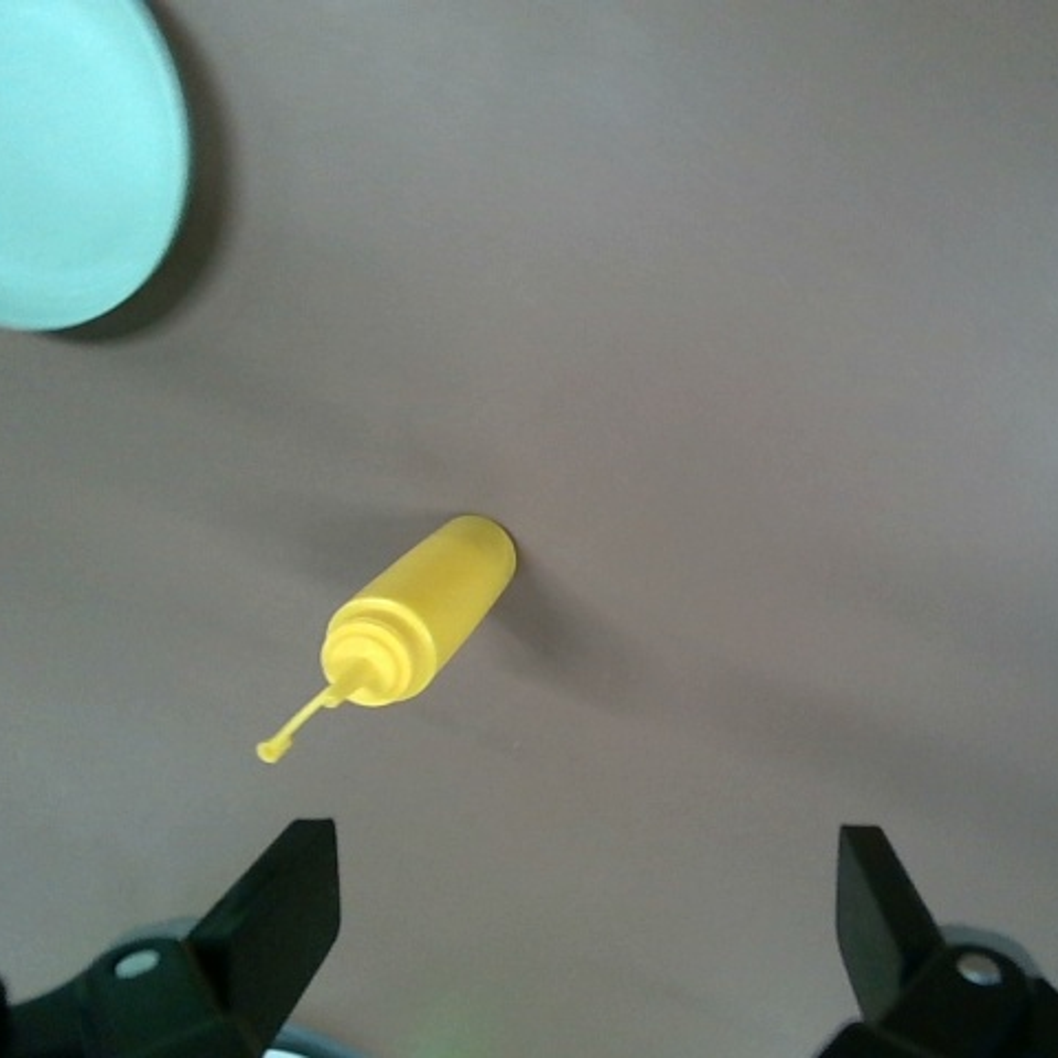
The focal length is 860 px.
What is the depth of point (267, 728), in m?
0.535
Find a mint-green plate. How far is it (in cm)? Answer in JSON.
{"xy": [65, 133], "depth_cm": 43.9}
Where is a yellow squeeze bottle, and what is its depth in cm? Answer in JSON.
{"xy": [404, 627], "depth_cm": 34.1}
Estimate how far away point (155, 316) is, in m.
0.467
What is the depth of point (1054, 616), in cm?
45.0
